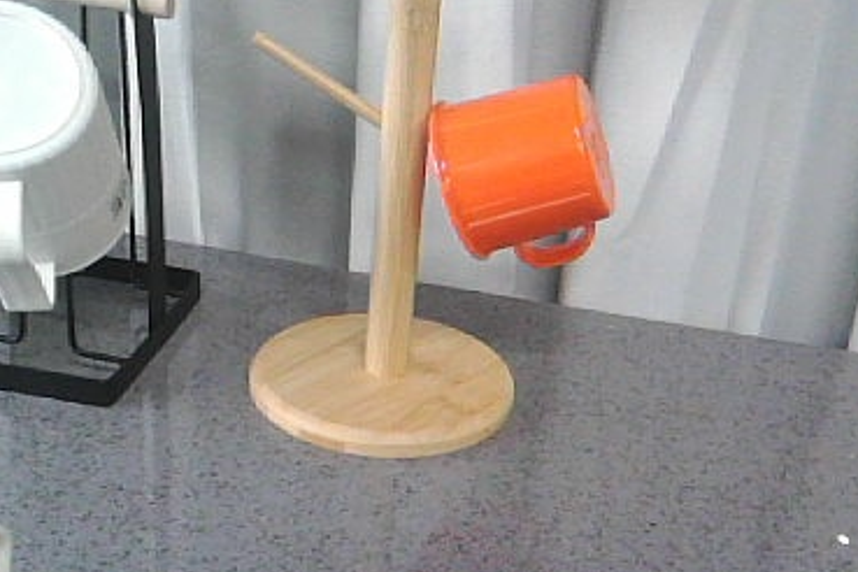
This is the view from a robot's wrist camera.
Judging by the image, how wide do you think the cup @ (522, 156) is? To fit around the cup @ (522, 156), the fingers should spread 7.6 cm.
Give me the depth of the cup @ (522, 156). Relative to the camera, the cup @ (522, 156) sits at a depth of 50.8 cm.
